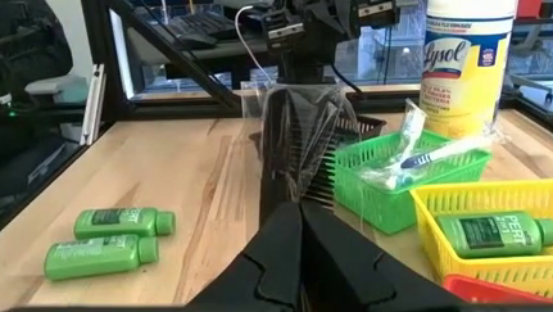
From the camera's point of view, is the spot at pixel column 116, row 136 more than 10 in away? yes
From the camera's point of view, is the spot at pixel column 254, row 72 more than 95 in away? no
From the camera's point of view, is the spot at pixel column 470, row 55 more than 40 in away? no
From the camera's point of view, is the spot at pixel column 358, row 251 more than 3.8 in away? no
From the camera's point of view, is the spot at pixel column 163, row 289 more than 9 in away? yes
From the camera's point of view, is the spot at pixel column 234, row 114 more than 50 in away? no
